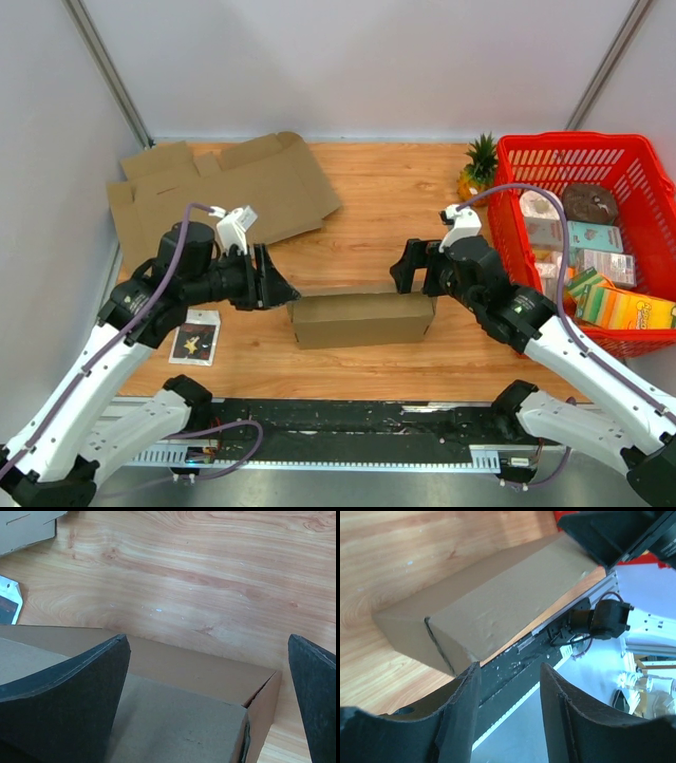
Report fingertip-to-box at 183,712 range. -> 1.5 inches
